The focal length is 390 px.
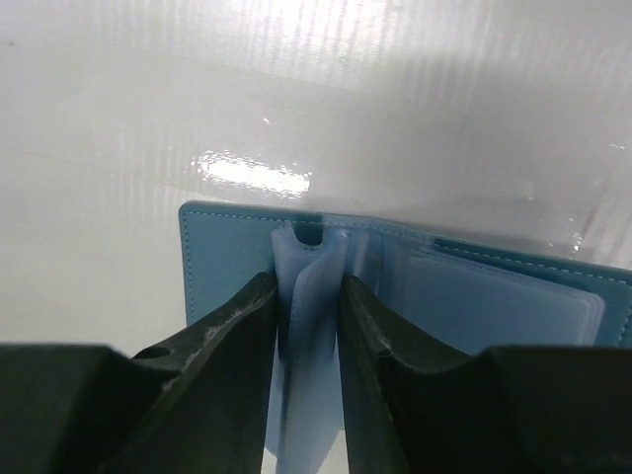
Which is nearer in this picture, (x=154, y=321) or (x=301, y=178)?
(x=301, y=178)

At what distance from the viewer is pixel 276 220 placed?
0.467 feet

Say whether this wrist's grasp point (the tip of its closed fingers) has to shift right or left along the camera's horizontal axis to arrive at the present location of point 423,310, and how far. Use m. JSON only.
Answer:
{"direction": "right", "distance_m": 0.040}

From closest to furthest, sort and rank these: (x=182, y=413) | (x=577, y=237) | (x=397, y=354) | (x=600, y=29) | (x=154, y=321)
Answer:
(x=182, y=413), (x=397, y=354), (x=600, y=29), (x=577, y=237), (x=154, y=321)

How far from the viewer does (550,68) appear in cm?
11.6

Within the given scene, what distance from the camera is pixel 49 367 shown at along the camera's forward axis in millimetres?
32

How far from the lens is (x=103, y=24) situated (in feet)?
0.446

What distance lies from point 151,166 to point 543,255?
14.7 centimetres

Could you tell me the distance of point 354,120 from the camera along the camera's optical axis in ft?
0.433

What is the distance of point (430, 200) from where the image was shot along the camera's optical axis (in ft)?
0.449

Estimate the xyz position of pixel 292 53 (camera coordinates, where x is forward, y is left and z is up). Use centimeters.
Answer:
(12.8, 0.7, 6.0)

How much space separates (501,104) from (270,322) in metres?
0.099

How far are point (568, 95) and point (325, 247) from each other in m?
0.089

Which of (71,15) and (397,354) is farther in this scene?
(71,15)

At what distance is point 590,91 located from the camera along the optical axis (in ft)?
0.380

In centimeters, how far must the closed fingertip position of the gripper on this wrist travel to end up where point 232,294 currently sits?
3.1

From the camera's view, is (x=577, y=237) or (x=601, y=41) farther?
(x=577, y=237)

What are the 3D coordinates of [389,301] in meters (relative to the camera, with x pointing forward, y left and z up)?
(0.137, -0.027, -0.024)

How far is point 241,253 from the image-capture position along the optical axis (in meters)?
0.147

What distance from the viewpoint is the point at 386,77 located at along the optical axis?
4.93 inches

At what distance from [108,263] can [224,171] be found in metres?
0.074

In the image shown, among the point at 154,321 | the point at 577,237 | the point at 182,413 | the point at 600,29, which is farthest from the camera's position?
the point at 154,321

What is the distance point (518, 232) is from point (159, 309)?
0.153 m

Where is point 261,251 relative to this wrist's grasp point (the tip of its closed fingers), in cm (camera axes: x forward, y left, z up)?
(-0.4, 1.7, 1.2)

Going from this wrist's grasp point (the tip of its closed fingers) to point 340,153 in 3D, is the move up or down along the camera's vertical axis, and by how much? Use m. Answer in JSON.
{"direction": "up", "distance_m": 0.047}

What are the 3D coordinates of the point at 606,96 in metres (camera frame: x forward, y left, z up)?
(0.116, -0.088, 0.041)

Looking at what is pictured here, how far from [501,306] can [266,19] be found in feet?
0.393
